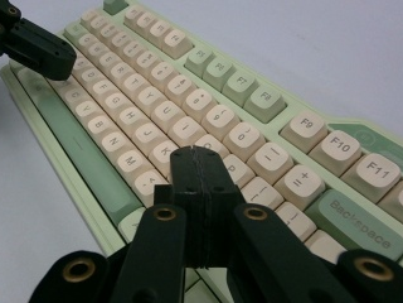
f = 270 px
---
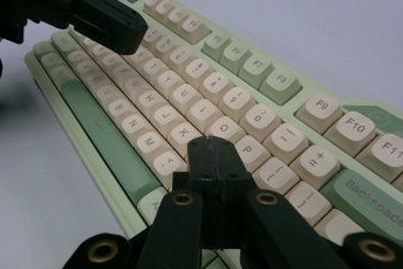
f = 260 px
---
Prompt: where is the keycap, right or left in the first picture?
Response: Right

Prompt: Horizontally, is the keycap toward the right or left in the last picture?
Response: Right

